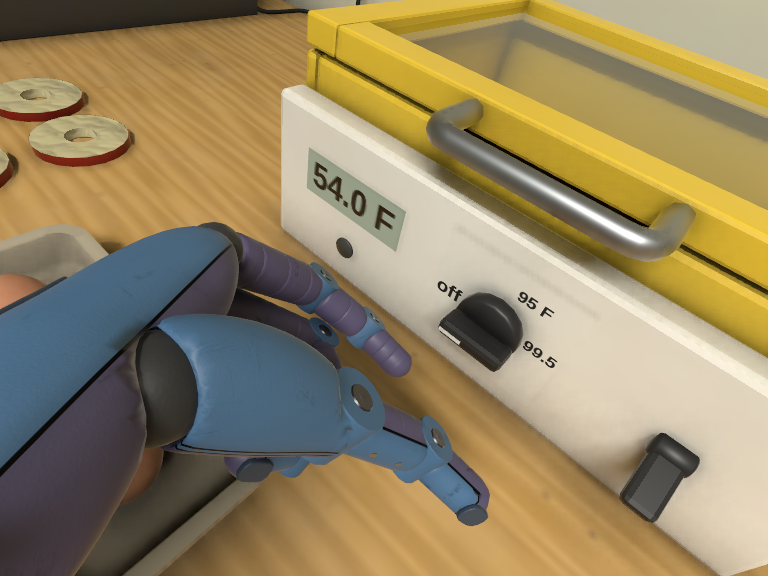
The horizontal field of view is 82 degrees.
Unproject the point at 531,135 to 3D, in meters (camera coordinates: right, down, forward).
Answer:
(0.066, -0.069, 0.198)

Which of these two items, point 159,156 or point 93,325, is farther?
point 159,156

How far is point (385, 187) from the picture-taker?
0.25 meters

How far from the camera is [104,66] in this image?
48.0 centimetres

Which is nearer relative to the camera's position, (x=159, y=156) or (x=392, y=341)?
(x=392, y=341)

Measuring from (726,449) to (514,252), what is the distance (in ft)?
0.39

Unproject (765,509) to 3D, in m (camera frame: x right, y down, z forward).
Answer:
(0.161, 0.093, 0.185)

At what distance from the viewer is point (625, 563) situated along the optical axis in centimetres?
21.6

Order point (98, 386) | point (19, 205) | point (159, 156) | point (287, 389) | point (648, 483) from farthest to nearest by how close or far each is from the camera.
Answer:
point (159, 156) > point (19, 205) > point (648, 483) > point (287, 389) > point (98, 386)

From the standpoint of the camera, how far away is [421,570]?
199 millimetres

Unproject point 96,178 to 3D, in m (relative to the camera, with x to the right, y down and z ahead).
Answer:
(-0.228, -0.087, 0.349)

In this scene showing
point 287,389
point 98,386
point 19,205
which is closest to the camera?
point 98,386

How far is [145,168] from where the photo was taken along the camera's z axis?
368mm

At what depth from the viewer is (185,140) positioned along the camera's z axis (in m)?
0.41

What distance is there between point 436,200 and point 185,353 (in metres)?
0.17

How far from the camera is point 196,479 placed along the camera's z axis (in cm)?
20.6

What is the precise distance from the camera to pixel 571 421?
23.4cm

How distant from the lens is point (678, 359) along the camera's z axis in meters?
0.18

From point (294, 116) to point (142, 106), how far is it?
26.0 centimetres

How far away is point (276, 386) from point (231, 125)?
414 millimetres

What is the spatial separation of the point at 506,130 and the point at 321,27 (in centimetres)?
12.6

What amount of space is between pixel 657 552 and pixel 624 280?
0.474 ft

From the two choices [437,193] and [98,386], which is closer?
[98,386]
